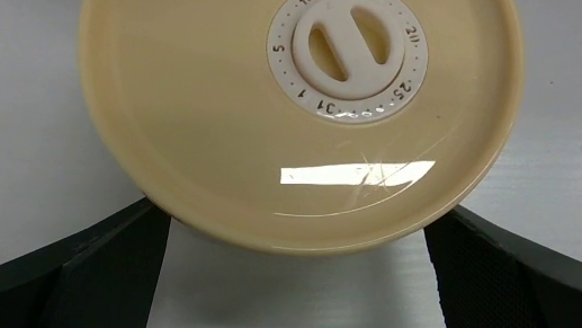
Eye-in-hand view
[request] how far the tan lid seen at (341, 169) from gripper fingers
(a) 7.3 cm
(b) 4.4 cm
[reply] b
